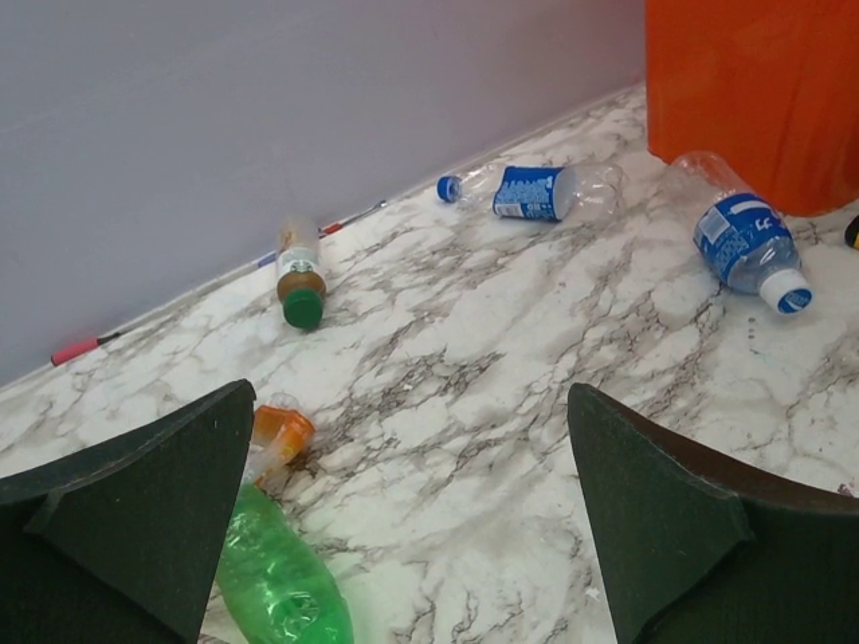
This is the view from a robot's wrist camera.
Operator: To centre the green bottle at (278, 589), which direction would be counterproductive to pan, left or right?
(A) left
(B) right
Robot: B
Operator: Asked which side of the green bottle at (278, 589) the white cap at (785, 289) is on, which answer would be the truth, right or left?
(A) left
(B) right
Robot: B
Operator: If this image were projected onto a see-through screen, is the white cap at (785, 289) on the left or right for viewers on the projector's side?
(A) left
(B) right
Robot: B
